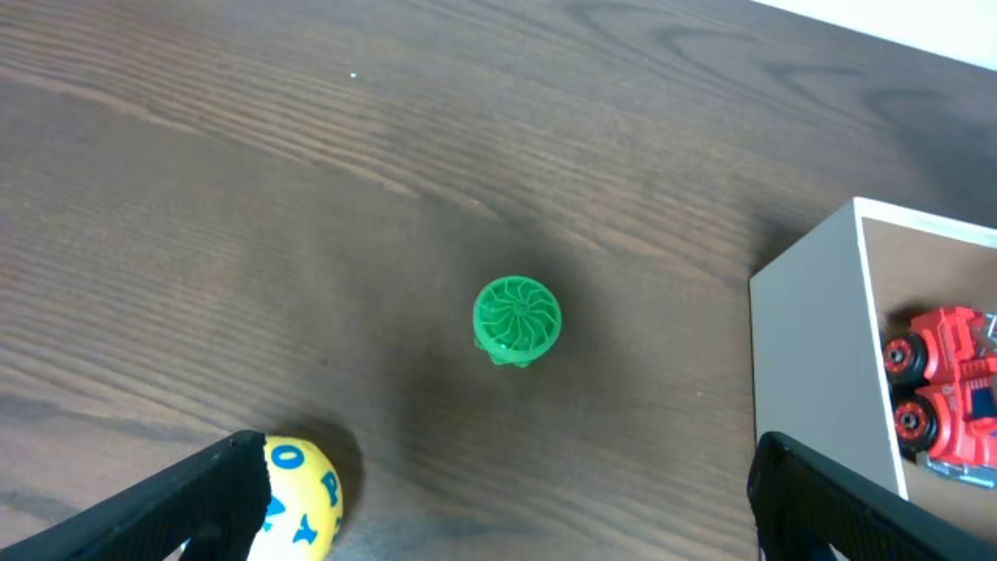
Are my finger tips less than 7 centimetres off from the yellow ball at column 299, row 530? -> no
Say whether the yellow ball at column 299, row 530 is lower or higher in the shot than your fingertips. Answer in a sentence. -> The yellow ball at column 299, row 530 is lower in the shot.
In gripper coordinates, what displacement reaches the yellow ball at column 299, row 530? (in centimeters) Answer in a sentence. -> Move the gripper 8 centimetres left, 11 centimetres down and 7 centimetres forward.
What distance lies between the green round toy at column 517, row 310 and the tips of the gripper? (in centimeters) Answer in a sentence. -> The Euclidean distance from the gripper fingertips to the green round toy at column 517, row 310 is 20 centimetres.
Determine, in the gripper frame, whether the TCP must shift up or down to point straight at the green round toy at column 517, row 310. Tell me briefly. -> Go down.
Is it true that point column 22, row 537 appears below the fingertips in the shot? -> Yes.
